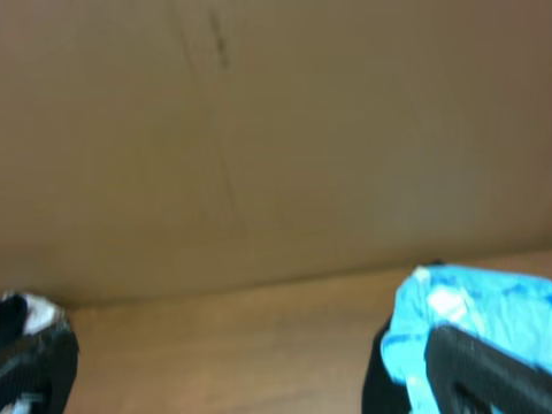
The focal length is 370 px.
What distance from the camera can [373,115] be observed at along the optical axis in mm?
601

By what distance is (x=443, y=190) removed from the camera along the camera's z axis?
70.6 cm

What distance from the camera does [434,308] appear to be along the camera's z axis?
2.289 ft

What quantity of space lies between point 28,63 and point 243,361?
616 mm

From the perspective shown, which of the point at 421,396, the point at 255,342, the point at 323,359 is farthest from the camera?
the point at 255,342

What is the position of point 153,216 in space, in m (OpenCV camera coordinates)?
(-0.240, 0.019, 0.716)

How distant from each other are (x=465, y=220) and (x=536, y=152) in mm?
169

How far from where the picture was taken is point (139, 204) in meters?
0.694

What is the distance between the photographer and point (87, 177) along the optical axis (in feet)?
2.126

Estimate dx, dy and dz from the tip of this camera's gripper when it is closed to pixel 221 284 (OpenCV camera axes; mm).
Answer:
(-121, 145, 763)

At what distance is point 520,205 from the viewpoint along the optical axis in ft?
2.417

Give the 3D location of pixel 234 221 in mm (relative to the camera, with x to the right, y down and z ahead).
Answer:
(-84, 28, 733)

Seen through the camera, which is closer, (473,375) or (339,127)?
(473,375)

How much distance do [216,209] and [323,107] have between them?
27.7 centimetres

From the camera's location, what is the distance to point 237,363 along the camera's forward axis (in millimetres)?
707

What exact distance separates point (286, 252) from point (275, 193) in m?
0.161

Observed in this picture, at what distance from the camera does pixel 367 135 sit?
624 millimetres

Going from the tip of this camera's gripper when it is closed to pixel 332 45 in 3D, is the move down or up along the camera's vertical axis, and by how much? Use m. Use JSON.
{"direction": "up", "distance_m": 0.261}

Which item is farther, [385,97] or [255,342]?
[255,342]

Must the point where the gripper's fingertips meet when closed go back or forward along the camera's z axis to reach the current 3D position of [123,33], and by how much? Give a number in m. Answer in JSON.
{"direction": "forward", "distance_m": 0.401}

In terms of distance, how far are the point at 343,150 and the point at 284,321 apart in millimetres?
368

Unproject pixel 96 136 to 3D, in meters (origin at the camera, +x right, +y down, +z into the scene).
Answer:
(-0.297, -0.117, 0.594)

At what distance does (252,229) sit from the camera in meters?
0.750

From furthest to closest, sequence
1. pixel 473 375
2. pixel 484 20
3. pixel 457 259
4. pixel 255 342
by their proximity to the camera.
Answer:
pixel 457 259 > pixel 255 342 > pixel 484 20 > pixel 473 375

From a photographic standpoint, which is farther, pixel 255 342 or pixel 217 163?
pixel 255 342

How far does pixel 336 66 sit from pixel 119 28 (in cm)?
30.9

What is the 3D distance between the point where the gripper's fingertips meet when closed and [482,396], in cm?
5.1
